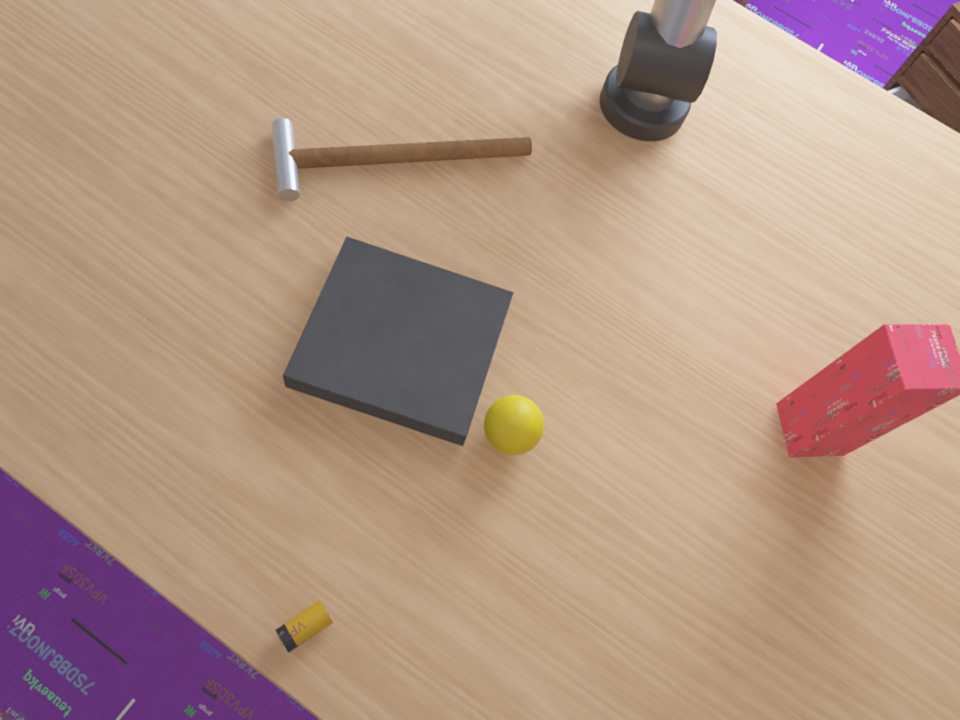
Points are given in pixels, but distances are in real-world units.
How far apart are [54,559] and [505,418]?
1.035 metres

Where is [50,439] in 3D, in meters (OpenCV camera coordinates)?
(-0.452, 0.084, 0.811)

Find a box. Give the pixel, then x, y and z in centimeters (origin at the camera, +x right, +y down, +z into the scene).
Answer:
[872,390], at (39.3, 3.1, 77.3)

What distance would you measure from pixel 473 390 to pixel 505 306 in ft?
0.380

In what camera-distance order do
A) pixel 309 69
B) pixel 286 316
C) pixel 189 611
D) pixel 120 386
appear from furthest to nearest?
pixel 309 69, pixel 286 316, pixel 120 386, pixel 189 611

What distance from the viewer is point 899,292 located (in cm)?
105.0

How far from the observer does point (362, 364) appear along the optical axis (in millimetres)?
859

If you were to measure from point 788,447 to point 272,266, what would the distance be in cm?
65.7

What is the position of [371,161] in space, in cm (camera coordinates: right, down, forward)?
(-14.0, -25.6, 99.6)

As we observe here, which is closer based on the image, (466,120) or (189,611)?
(189,611)

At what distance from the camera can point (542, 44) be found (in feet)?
3.758

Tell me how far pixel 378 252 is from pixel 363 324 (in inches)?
3.85

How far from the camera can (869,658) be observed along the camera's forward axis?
33.01 inches

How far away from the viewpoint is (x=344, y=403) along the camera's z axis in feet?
2.824

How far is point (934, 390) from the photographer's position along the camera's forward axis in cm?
73.5

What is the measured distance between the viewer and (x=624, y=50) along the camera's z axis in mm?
1046

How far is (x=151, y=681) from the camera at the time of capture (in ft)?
4.420

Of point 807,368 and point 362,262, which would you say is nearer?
point 362,262
